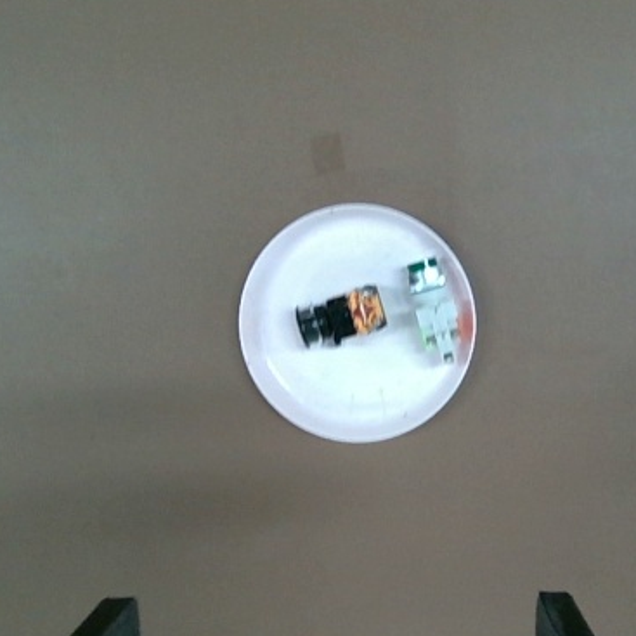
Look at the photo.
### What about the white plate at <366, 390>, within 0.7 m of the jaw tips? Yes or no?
Yes.

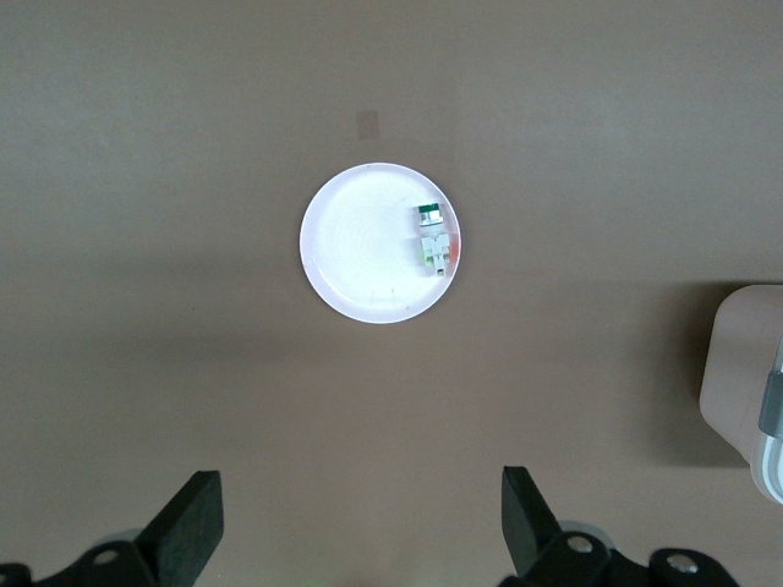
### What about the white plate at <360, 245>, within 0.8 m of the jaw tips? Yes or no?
Yes.

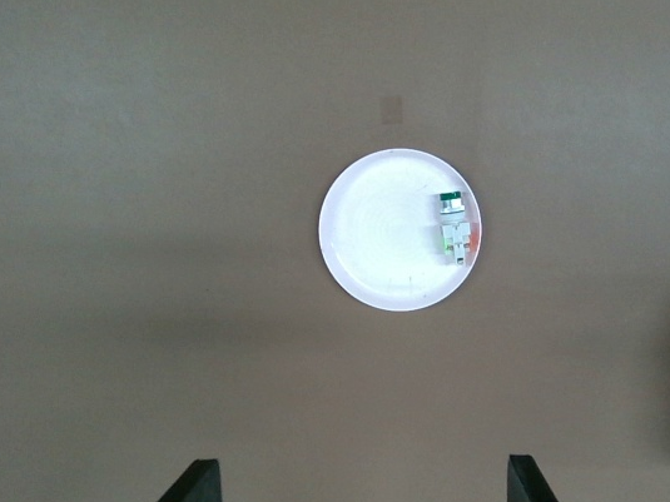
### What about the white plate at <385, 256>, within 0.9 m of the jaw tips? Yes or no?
Yes.

